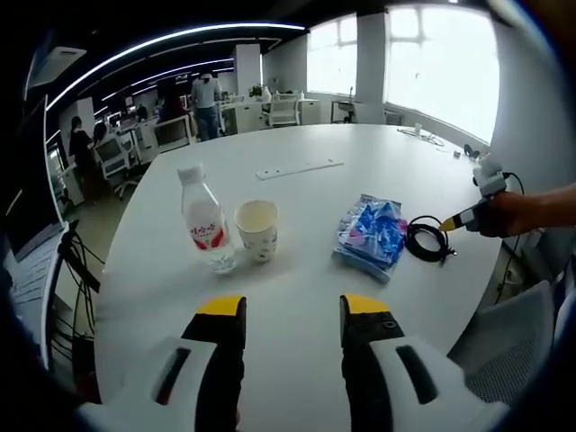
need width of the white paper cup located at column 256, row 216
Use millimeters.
About 53 mm, judging by the image.
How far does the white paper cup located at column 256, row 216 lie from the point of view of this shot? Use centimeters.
Roughly 29.8 cm.
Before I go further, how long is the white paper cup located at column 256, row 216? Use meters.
I'd say 0.093 m.
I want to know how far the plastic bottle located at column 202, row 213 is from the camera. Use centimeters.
Depth: 20.8 cm.
